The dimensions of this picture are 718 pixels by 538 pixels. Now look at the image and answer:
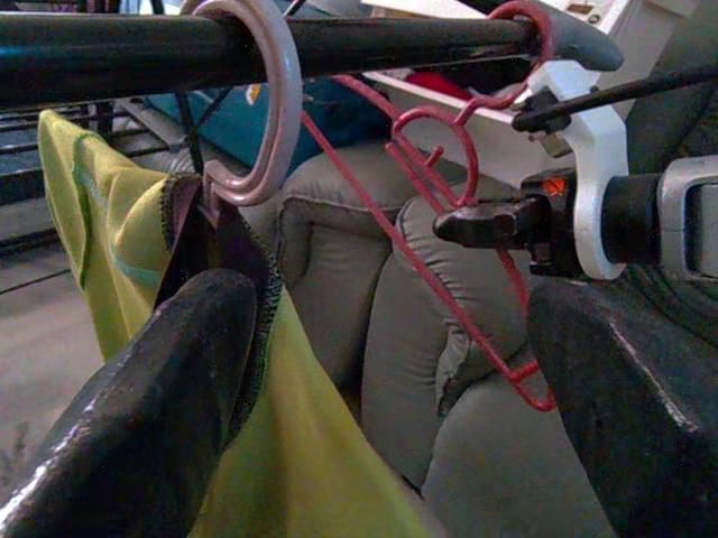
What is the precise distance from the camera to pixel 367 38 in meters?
0.16

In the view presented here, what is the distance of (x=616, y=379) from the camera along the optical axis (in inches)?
2.70

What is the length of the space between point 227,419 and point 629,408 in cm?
6.6

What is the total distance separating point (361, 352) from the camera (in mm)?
814

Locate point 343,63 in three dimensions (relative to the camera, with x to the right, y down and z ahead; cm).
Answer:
(-0.6, -6.7, 14.9)

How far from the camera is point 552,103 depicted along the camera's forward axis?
0.753ft

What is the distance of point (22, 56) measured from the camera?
0.09 metres

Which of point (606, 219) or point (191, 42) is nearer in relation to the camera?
point (191, 42)

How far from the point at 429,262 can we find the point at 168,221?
0.47 metres

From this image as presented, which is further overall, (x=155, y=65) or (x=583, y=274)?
(x=583, y=274)

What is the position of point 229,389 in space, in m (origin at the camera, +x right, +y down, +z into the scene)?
(-0.024, 0.022, 0.083)

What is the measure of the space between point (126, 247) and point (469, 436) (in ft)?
1.84

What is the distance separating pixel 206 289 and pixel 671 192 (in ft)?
0.74

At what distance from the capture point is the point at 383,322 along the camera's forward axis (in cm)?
72.9

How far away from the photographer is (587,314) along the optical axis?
0.257ft

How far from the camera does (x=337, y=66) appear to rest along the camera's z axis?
5.82 inches

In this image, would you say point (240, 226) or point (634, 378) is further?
point (240, 226)

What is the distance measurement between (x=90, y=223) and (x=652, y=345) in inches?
10.50

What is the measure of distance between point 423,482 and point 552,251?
0.65 meters

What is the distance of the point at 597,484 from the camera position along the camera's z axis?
74mm

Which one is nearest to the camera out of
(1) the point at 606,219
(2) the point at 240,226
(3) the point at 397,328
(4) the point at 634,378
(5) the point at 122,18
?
(4) the point at 634,378

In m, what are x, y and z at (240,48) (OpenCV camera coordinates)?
(-0.032, -0.057, 0.119)

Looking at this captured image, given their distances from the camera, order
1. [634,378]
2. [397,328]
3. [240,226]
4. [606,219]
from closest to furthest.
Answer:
[634,378] → [240,226] → [606,219] → [397,328]
